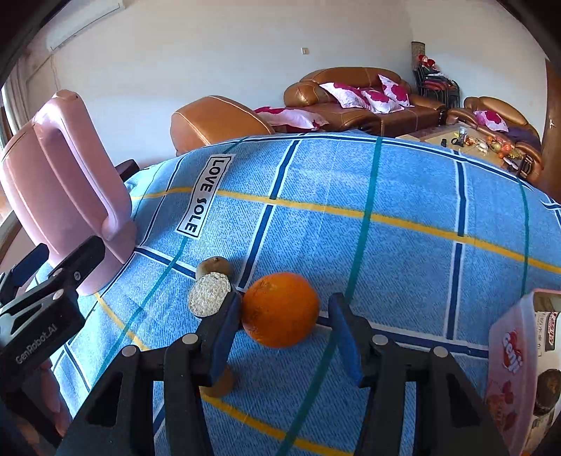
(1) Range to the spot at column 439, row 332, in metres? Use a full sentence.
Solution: In this image, the depth of the spot at column 439, row 332 is roughly 0.103 metres.
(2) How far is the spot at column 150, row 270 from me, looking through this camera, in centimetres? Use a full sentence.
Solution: From where the picture was taken, the spot at column 150, row 270 is about 18.5 centimetres away.
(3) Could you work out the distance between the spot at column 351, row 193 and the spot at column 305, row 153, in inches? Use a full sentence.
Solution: From the spot at column 351, row 193 to the spot at column 305, row 153 it is 2.3 inches.
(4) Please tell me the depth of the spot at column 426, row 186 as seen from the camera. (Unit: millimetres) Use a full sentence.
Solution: Along the camera's viewing axis, the spot at column 426, row 186 is 138 millimetres out.
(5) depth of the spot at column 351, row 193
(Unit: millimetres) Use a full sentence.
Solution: Measured from the camera, the spot at column 351, row 193 is 159 millimetres away.
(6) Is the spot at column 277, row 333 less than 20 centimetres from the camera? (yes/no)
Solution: yes
